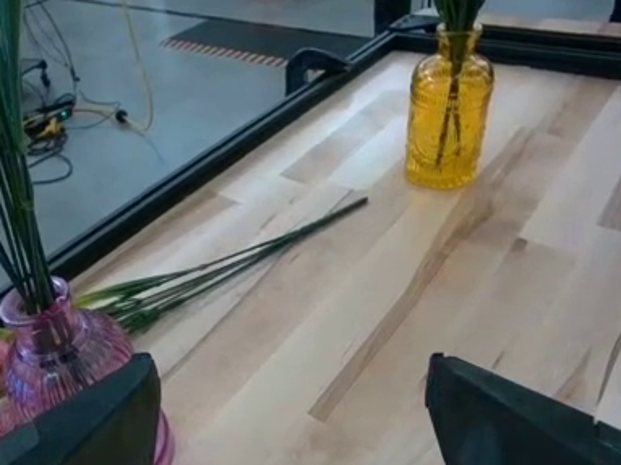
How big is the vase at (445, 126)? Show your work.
True span: about 12.5 cm
Edges: (437, 189), (459, 31)
Span in the image = sqrt((459 - 437)^2 + (189 - 31)^2) = 160 px
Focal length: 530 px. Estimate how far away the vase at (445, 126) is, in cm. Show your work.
Distance = focal length * true span / span in the image = 530 * 12.5 / 160 = 41.4 cm
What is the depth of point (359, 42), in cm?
306.4
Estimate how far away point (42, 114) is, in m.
2.82
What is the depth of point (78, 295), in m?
0.41
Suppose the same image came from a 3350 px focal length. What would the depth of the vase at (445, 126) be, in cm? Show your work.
Distance = focal length * true span / span in the image = 3350 * 12.5 / 160 = 261.7 cm
